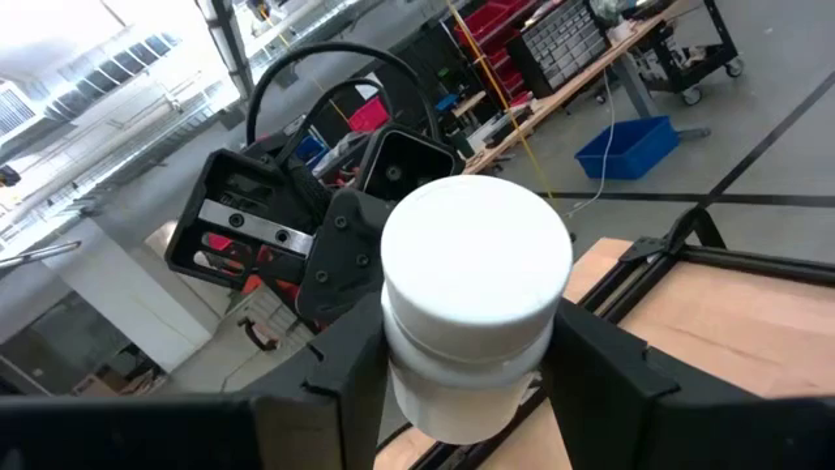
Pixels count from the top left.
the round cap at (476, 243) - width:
3.3 centimeters
